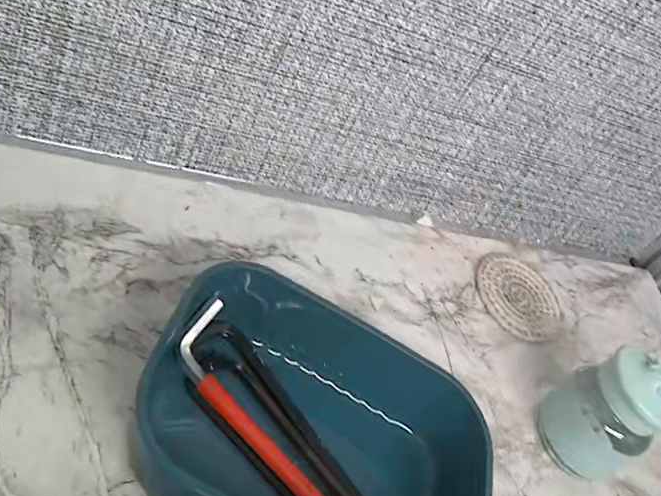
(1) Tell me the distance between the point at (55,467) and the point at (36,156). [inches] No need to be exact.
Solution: 9
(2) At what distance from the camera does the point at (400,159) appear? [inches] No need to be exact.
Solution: 27
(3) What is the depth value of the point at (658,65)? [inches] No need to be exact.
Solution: 26
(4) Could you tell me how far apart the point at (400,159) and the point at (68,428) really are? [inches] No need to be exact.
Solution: 16
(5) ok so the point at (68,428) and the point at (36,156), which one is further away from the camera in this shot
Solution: point at (36,156)
